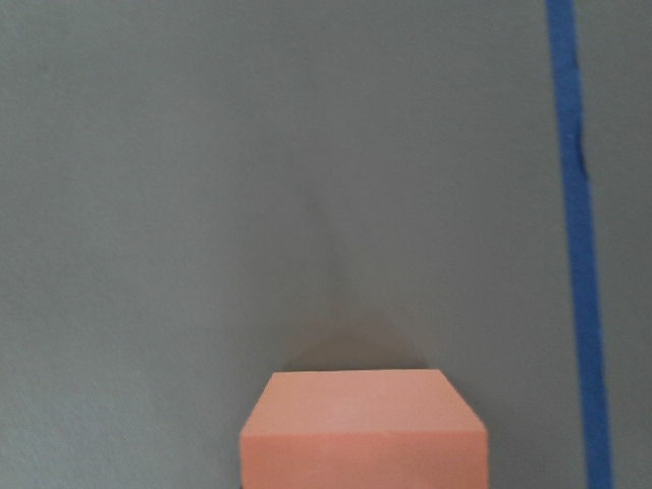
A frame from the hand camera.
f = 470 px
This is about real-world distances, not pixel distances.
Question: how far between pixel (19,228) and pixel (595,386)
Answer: 235 millimetres

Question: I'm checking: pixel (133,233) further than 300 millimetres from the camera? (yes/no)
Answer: No

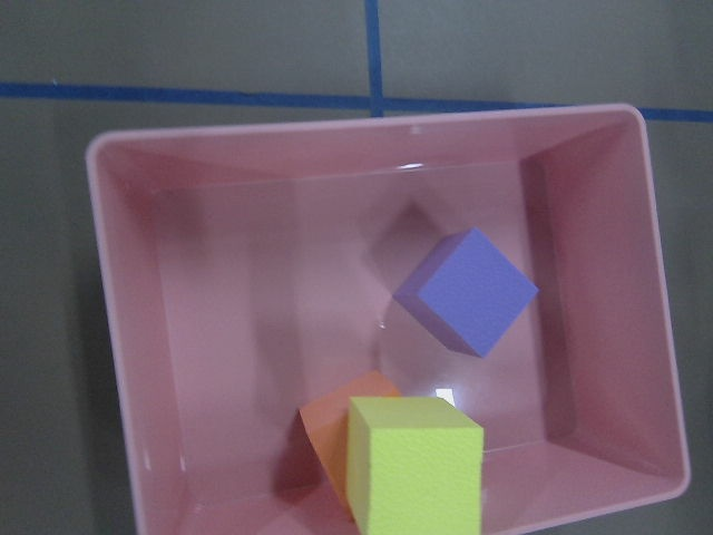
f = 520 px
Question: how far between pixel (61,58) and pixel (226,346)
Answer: 229 millimetres

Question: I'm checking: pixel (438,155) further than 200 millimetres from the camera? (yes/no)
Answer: Yes

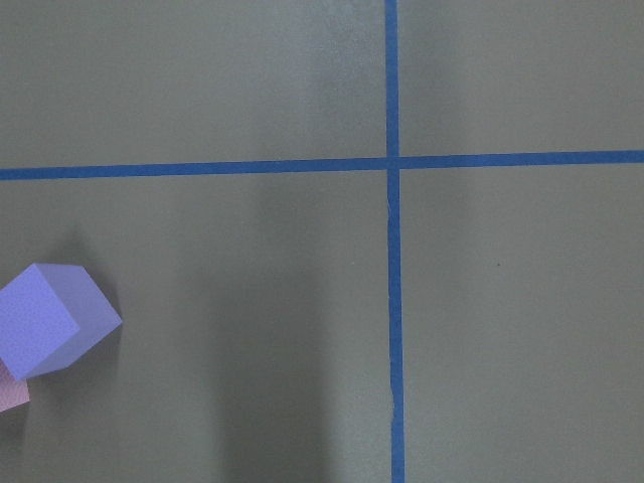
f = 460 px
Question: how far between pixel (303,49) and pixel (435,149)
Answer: 139 millimetres

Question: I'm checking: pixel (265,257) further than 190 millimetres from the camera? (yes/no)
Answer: Yes

